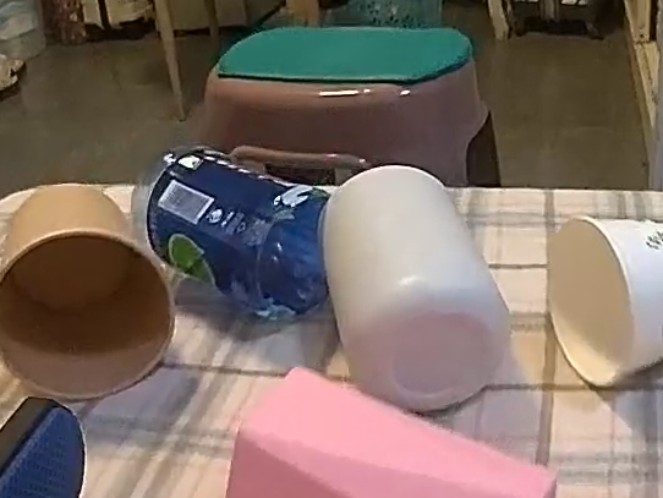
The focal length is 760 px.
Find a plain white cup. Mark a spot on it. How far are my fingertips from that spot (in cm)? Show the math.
Where the fingertips would meet: pixel (406, 398), depth ≈ 12.9 cm
Plain white cup: pixel (417, 285), depth ≈ 29.1 cm
Ahead = object depth - fingertip depth = 29.1 - 12.9 = 16.2 cm
Right of the fingertips ≈ 0.6 cm
Down from the fingertips ≈ 0.0 cm
Distance = √(ahead² + right² + down²) = √(16.2² + 0.6² + 0.0²) = 16.2 cm
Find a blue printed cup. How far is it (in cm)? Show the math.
Position in the image: (242, 242)
Edge pixels: (221, 292), (261, 171)
Size in the image = √((261 - 221)² + (292 - 171)²) = 127 px
Real size ≈ 6.3 cm
Distance from the camera = focal length × real size / size in the image = 760 × 6.3 / 127 = 37.7 cm
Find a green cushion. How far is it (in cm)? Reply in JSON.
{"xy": [345, 56], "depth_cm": 88.6}
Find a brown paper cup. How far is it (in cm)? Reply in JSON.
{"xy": [77, 299], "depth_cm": 39.3}
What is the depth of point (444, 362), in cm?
29.9
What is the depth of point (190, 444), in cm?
30.4
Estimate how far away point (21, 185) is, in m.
1.721
